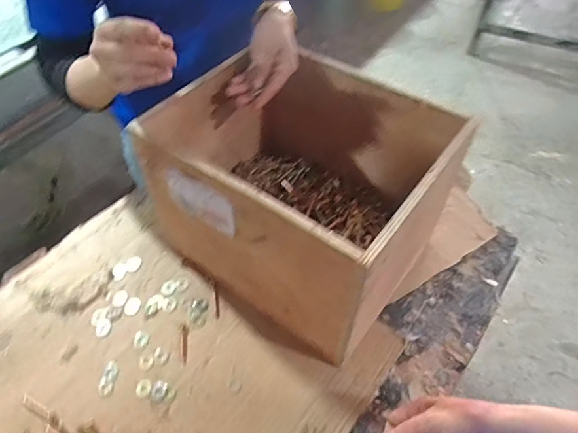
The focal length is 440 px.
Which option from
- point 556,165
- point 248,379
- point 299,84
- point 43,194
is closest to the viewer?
point 248,379

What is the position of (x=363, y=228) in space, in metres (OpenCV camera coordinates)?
(0.101, 0.016, 0.597)

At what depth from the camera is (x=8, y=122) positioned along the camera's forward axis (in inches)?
53.24

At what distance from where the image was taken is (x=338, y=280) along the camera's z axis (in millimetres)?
427

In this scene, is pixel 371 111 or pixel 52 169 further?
pixel 52 169

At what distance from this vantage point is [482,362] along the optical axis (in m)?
1.436

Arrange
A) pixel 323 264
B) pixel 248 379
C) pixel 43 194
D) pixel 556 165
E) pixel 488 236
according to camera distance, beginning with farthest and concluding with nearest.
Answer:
pixel 556 165
pixel 43 194
pixel 488 236
pixel 248 379
pixel 323 264

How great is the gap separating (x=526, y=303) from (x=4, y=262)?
6.725 feet

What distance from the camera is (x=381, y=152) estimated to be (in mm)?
630

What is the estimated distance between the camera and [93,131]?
87.56 inches

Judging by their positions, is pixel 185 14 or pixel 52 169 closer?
pixel 185 14

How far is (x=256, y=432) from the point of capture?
515 millimetres

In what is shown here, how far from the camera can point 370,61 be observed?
103.55 inches

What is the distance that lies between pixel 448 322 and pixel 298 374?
8.81 inches

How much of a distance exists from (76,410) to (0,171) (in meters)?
1.565

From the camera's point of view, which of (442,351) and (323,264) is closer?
(323,264)

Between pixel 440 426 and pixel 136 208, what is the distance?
0.570m

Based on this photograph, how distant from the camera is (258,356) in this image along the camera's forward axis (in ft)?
1.874

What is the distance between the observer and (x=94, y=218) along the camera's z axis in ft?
2.424

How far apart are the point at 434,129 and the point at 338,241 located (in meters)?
0.241

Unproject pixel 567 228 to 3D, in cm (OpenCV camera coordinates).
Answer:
(112.5, 4.9, 179.9)

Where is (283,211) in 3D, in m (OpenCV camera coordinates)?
(-0.006, -0.005, 0.419)

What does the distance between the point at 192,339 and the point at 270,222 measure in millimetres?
247
